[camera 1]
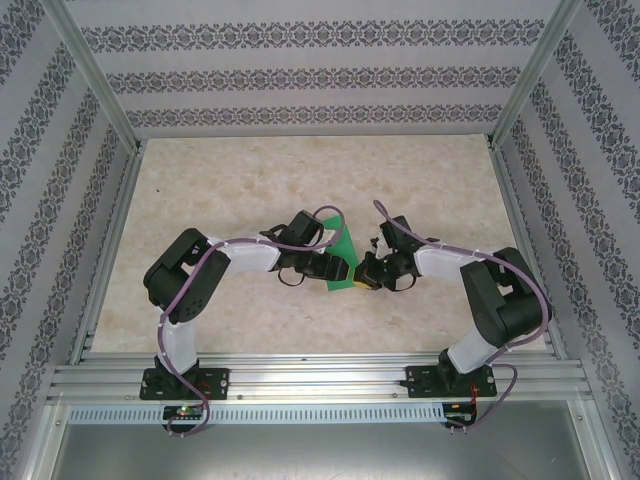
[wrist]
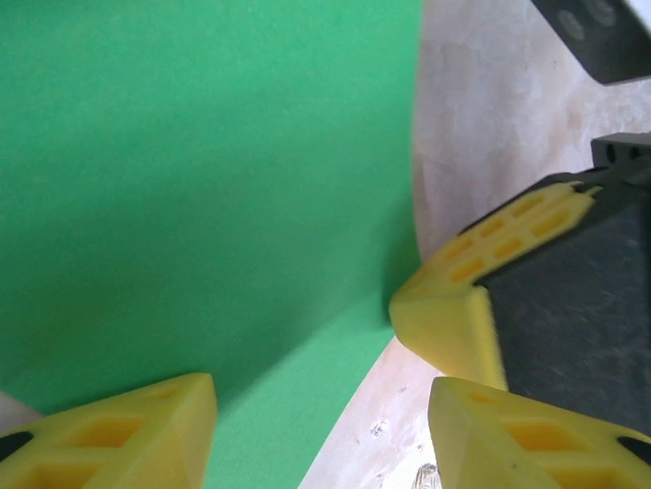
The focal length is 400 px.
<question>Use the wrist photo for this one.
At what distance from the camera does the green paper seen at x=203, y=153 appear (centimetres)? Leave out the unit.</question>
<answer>9.0</answer>
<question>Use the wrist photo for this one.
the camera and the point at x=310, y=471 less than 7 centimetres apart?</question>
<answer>no</answer>
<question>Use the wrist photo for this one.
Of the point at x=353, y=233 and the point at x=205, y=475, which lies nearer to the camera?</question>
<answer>point at x=205, y=475</answer>
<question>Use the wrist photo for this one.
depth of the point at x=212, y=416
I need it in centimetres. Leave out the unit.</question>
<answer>9.2</answer>
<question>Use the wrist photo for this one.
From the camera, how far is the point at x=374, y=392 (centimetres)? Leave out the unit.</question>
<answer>13.5</answer>
